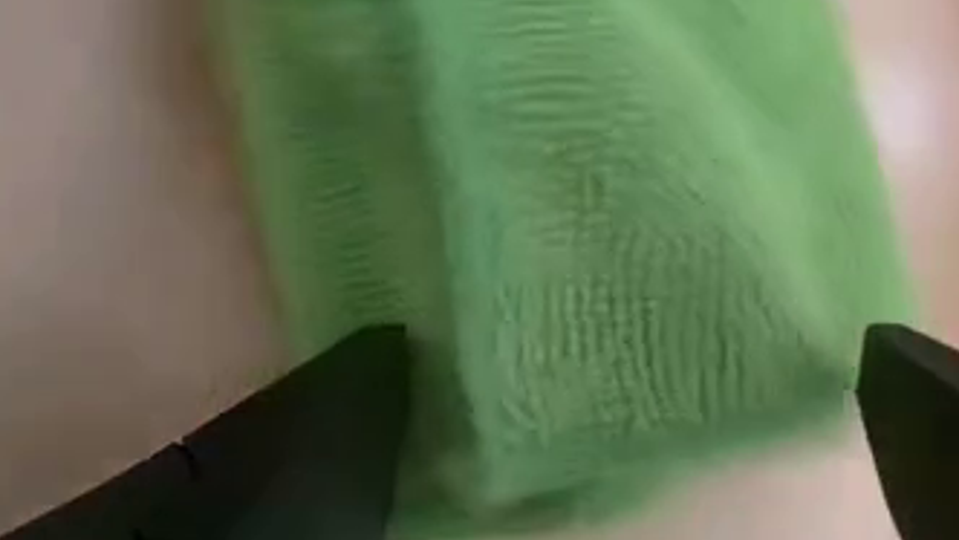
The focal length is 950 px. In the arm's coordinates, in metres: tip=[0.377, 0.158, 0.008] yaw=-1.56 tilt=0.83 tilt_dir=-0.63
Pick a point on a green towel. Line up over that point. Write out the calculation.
Green towel: pixel (561, 163)
Spot straight below the gripper: (529, 375)
Gap right in the picture ~ -0.003 m
Gap up in the picture ~ 0.028 m
Picture right, in the arm's axes = (cos(yaw), sin(yaw)) = (cos(-1.56), sin(-1.56)) = (0.011, -1.000)
Picture up, in the arm's axes = (-sin(yaw), cos(yaw)) = (1.000, 0.011)
Move = gap right * picture right + gap up * picture up = -0.003 * (0.011, -1.000) + 0.028 * (1.000, 0.011) = (0.028, 0.003) m
Goal = tip + move = (0.377, 0.158) + (0.028, 0.003) = (0.405, 0.161) m
Length of the move = sqrt(0.028**2 + 0.003**2) = 0.028 m
Lined up before moving (within 0.02 m)? 0.028 >= 0.02, so no
